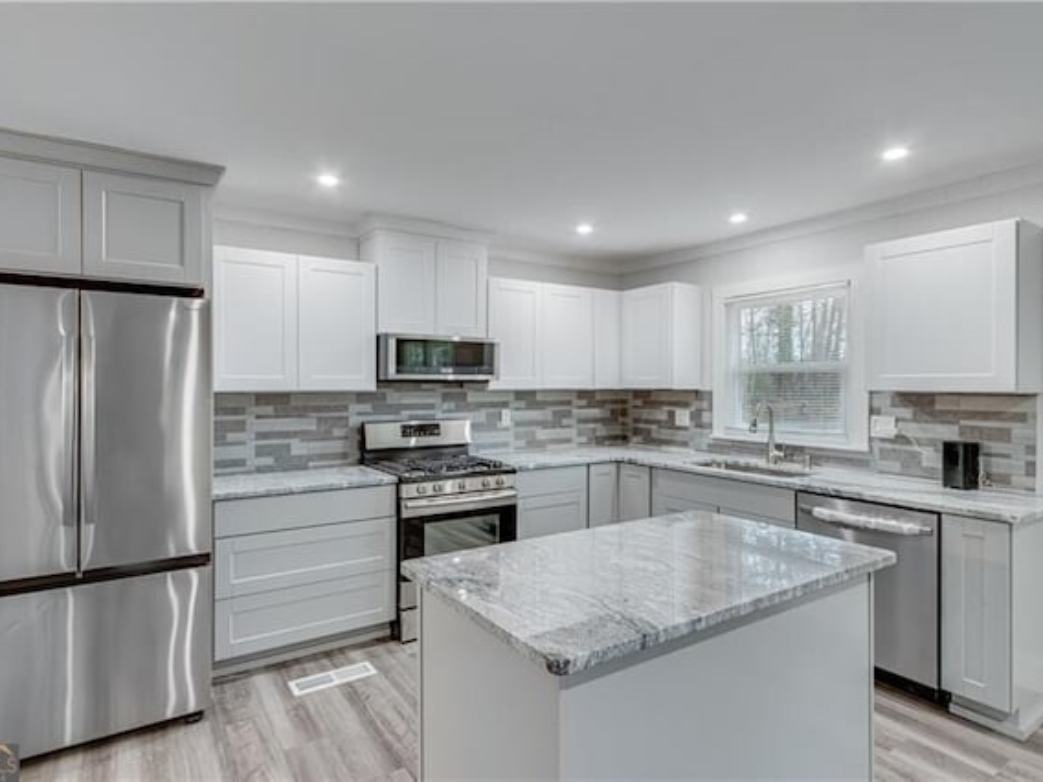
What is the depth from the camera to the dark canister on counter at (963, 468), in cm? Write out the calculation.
Edge pixels: (961, 440), (961, 489)
Physical span parallel to the image plane ≈ 24.0 cm
Span in the image = 489 - 440 = 49 px
Focal length ≈ 600 px
Distance from the camera = focal length · physical span / span in the image = 600 · 24.0 / 49 = 293.9 cm
